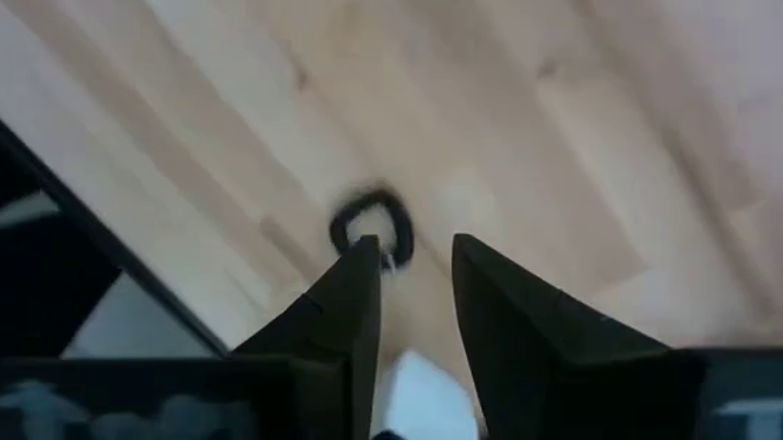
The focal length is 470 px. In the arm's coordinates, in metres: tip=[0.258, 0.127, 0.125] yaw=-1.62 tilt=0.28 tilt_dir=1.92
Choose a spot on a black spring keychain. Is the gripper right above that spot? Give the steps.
Black spring keychain: at (377, 197)
Going straight down, the gripper lands at: (472, 98)
Error right in the picture ≈ -0.047 m
Error up in the picture ≈ -0.060 m
Picture right, in the arm's axes = (cos(yaw), sin(yaw)) = (cos(-1.62), sin(-1.62)) = (-0.049, -0.999)
Picture up, in the arm's axes = (-sin(yaw), cos(yaw)) = (0.999, -0.049)
Move = error right × picture right + error up × picture up = -0.047 × (-0.049, -0.999) + (-0.060) × (0.999, -0.049) = (-0.058, 0.050) m
Target = tip + move = (0.258, 0.127) + (-0.058, 0.050) = (0.200, 0.177) m
Distance to move = √((-0.058)² + 0.050²) = 0.077 m
Lined up (within 0.02 m)? 0.077 ≥ 0.02, so no
